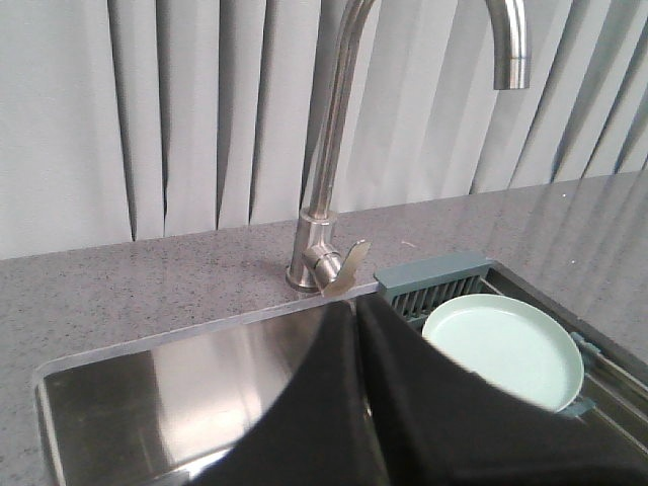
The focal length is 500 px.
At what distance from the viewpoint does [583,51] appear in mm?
876

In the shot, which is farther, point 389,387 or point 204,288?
point 204,288

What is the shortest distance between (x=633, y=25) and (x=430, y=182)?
48.2 centimetres

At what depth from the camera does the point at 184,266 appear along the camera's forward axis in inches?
23.01

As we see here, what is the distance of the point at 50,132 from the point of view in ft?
1.725

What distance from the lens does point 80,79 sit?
20.31 inches

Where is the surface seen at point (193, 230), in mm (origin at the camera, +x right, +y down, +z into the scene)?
(-158, 12, 652)

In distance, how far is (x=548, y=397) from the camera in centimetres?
55.0

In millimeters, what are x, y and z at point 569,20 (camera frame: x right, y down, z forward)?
(420, -332, 831)

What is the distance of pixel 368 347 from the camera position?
0.100 m

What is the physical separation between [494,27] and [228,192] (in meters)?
0.399

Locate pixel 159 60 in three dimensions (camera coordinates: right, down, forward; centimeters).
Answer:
(-17.1, -17.8, 55.1)

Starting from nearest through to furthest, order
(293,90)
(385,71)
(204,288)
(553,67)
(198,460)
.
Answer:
(198,460) < (204,288) < (293,90) < (385,71) < (553,67)

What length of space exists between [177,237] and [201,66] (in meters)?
0.213

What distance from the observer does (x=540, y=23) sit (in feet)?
2.569

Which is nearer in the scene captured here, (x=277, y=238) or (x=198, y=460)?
(x=198, y=460)

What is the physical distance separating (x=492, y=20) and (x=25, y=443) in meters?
0.448

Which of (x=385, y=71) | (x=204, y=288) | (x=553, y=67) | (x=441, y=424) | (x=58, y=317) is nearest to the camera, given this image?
(x=441, y=424)

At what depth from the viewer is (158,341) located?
19.19 inches

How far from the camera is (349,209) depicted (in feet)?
2.612

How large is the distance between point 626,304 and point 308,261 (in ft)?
1.394

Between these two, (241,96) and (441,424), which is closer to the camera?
(441,424)

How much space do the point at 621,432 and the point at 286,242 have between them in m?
0.446
